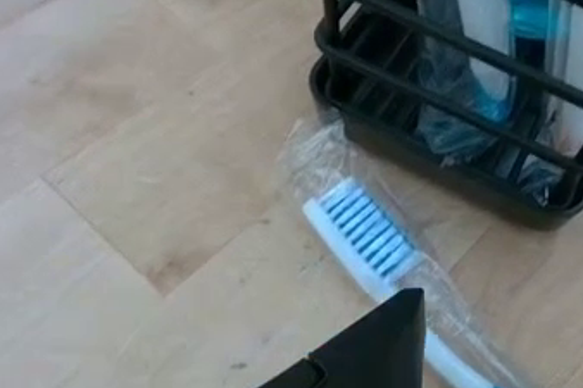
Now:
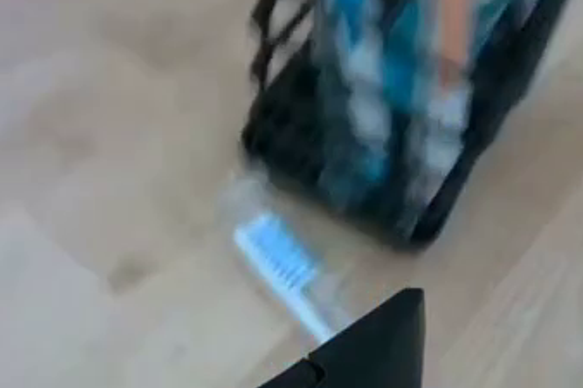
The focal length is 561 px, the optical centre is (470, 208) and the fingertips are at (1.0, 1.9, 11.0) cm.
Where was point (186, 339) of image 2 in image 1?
[250, 342]
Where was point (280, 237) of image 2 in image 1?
[365, 210]
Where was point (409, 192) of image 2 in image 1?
[547, 137]
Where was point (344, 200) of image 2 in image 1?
[450, 153]
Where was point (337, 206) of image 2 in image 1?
[441, 160]
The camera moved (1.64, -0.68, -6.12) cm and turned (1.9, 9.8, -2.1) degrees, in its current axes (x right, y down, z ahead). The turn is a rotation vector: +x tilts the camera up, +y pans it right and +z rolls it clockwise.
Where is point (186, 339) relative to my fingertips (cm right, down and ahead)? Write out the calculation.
In image 1: (250, 342)
Lens distortion: small
Without the rotation = (250, 342) rotated by (-1.9, -9.8, 2.1) degrees = (122, 364)
Disparity in x = 122 − 186 = -64 px
Pixels from centre = 122 − 470 = -348 px
Depth = (focal length × move right − pixels from centre × move ahead) ÷ disparity = (561 × 1.64 − (-348) × (-6.12)) ÷ (-64) = (920.04 − 2129.76) ÷ (-64) = -1209.72 ÷ (-64) = 18.9 cm
Right of the camera = (x − centre x) × depth ÷ focal length = (186 − 470) × 18.9 ÷ 561 = -9.6 cm
Down from the camera = (y − centre y) × depth ÷ focal length = (339 − 208) × 18.9 ÷ 561 = 4.4 cm
From the fingertips = (right, down, depth) − fingertips = (-9.6, 4.4, 18.9) − (1.0, 1.9, 11.0) = (-10.6, 2.5, 7.9) cm
Between the fingers? no
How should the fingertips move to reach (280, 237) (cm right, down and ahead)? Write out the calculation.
In image 1: (365, 210)
Lens distortion: small
Without the rotation = (365, 210) rotated by (-1.9, -9.8, 2.1) degrees = (261, 223)
Disparity in x = 261 − 280 = -19 px
Pixels from centre = 261 − 470 = -209 px
Depth = (focal length × move right − pixels from centre × move ahead) ÷ disparity = (561 × 1.64 − (-209) × (-6.12)) ÷ (-19) = (920.04 − 1279.08) ÷ (-19) = -359.04 ÷ (-19) = 18.9 cm
Right of the camera = (x − centre x) × depth ÷ focal length = (280 − 470) × 18.9 ÷ 561 = -6.4 cm
Down from the camera = (y − centre y) × depth ÷ focal length = (237 − 208) × 18.9 ÷ 561 = 1.0 cm
From the fingertips = (right, down, depth) − fingertips = (-6.4, 1.0, 18.9) − (1.0, 1.9, 11.0) = (-7.4, -0.9, 7.9) cm
Between the fingers? no
